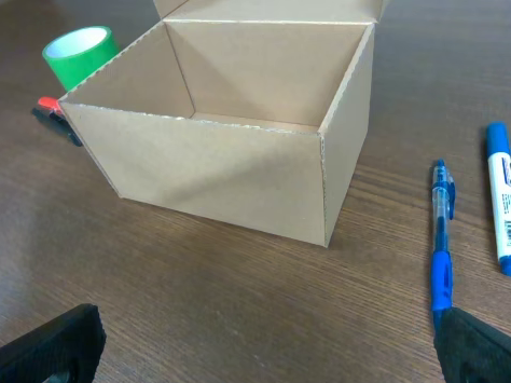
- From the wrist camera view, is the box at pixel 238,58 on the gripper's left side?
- yes
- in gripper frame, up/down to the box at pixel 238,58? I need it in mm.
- 50 millimetres up
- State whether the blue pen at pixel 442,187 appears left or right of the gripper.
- right
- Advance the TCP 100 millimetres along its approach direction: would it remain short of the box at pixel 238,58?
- yes
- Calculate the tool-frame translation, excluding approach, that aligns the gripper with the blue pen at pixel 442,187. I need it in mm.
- 127 millimetres right, 33 millimetres down
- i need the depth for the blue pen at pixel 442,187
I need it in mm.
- 260 millimetres
